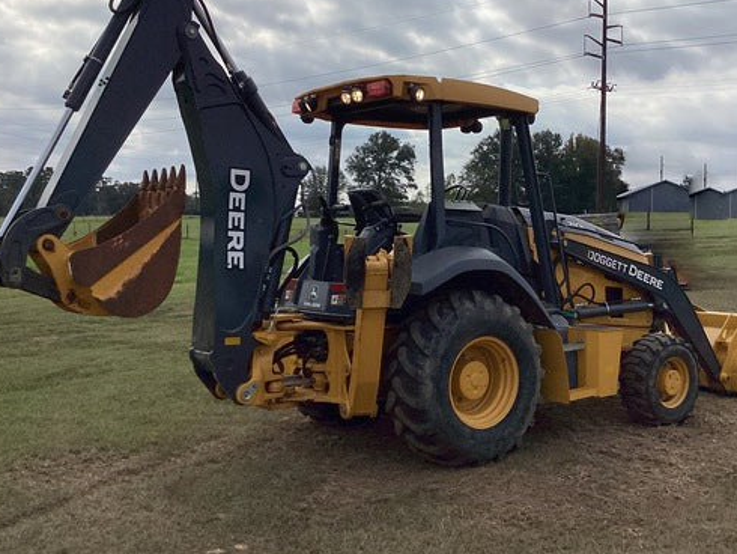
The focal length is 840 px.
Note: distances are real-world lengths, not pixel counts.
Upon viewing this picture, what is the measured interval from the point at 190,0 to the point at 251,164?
1.06 metres

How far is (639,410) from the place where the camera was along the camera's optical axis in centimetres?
672

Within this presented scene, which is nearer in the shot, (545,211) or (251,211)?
(251,211)

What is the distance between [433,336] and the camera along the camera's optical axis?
17.9 feet

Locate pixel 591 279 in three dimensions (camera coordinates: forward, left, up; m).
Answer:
(7.15, -1.93, -0.02)

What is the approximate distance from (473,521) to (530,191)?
2.83m

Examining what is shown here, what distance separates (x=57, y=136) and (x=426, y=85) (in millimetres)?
2330

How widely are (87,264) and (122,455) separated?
6.37 ft

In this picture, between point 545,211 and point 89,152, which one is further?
point 545,211

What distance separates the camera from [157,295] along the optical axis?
16.6ft

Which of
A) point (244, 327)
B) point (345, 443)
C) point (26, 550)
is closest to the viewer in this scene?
point (26, 550)

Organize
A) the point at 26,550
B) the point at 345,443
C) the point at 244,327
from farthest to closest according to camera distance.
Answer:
the point at 345,443, the point at 244,327, the point at 26,550

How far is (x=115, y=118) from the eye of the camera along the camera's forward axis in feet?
16.2

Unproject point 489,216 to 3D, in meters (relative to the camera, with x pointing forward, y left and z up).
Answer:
(6.44, -0.94, 0.47)

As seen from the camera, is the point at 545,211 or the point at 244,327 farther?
the point at 545,211

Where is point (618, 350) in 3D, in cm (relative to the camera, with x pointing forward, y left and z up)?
(660, -200, -58)

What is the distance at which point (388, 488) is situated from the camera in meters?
5.37

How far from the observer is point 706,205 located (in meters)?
42.6

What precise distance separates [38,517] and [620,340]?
435cm

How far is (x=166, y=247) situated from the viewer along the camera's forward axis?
5114 millimetres

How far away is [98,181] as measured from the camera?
193 inches

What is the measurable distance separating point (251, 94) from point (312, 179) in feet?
2.79

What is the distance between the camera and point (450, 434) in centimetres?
549
